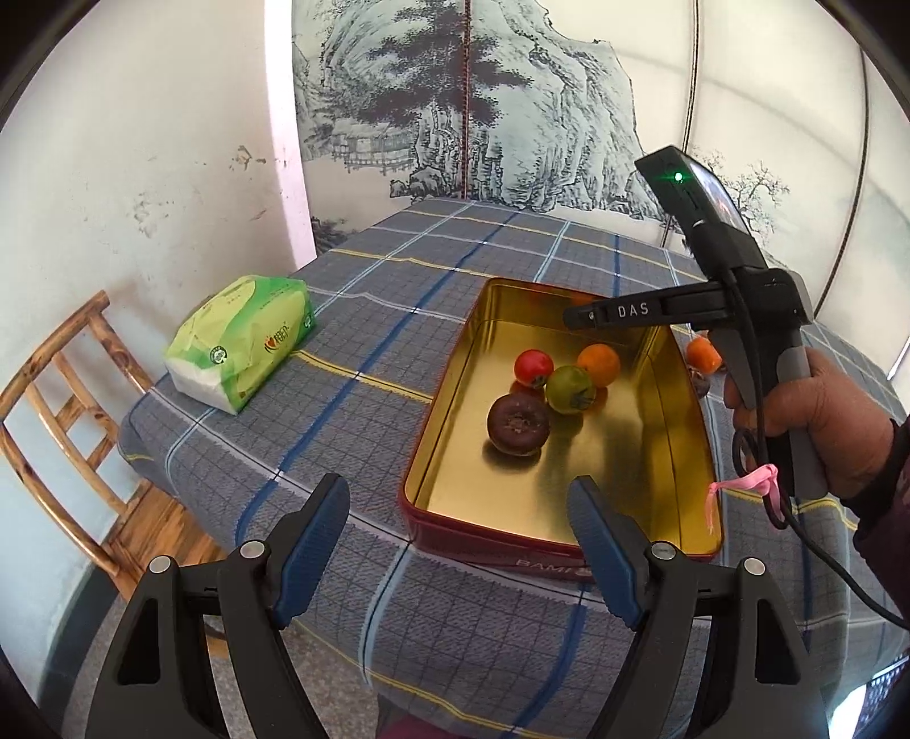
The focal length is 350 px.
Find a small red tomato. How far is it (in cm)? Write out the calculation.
Position in the image: (532, 365)
Edge pixels: (522, 384), (543, 352)
Span in pixels = √((543 − 522)² + (384 − 352)²) = 38 px
True span ≈ 3.0 cm
Depth = focal length × true span ÷ span in pixels = 350 × 3.0 ÷ 38 = 27.6 cm
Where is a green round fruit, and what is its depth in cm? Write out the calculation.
Position in the image: (570, 386)
Edge pixels: (552, 373), (587, 407)
Span in pixels = √((587 − 552)² + (407 − 373)²) = 49 px
True span ≈ 3.6 cm
Depth = focal length × true span ÷ span in pixels = 350 × 3.6 ÷ 49 = 25.7 cm
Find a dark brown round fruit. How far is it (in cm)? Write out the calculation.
Position in the image: (516, 419)
Edge pixels: (518, 393), (518, 456)
Span in pixels = 456 − 393 = 63 px
True span ≈ 4.1 cm
Depth = focal length × true span ÷ span in pixels = 350 × 4.1 ÷ 63 = 22.8 cm
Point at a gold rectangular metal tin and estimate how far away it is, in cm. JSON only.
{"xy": [642, 445], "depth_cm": 24.1}
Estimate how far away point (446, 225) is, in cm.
56.8
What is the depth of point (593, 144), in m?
0.585
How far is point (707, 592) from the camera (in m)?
0.055
